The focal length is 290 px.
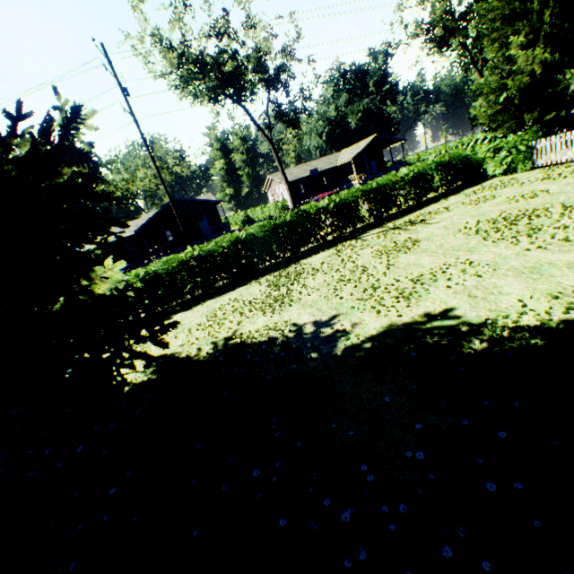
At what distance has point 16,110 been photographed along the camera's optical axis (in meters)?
5.02

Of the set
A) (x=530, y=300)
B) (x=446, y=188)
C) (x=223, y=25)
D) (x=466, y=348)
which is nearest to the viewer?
(x=466, y=348)

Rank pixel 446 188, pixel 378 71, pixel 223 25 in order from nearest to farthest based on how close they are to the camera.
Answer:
pixel 446 188 → pixel 223 25 → pixel 378 71

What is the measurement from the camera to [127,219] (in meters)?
5.56

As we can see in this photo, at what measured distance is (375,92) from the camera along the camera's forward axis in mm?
57750

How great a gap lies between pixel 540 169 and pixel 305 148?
68.6 m

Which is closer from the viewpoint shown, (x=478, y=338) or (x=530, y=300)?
(x=478, y=338)

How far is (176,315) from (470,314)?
989 cm

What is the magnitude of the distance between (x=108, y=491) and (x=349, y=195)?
1405 cm

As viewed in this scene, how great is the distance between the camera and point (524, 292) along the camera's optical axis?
5.15 metres

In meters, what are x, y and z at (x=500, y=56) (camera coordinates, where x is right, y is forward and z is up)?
(13.35, 17.91, 14.35)

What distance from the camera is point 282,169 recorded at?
32.2 m

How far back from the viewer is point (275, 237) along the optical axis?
530 inches

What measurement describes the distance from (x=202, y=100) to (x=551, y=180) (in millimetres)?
27778

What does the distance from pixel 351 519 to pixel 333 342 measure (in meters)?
3.24

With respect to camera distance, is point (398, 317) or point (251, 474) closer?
point (251, 474)

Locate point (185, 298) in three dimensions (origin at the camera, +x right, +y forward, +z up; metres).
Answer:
(-4.83, 13.62, -0.53)

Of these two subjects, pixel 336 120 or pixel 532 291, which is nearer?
pixel 532 291

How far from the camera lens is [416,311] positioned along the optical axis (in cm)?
575

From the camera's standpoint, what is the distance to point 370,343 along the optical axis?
510cm

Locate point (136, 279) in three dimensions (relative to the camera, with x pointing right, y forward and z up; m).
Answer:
(-6.17, 11.79, 0.31)

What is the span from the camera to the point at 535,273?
560 cm

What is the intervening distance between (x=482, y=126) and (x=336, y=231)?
15.3 metres
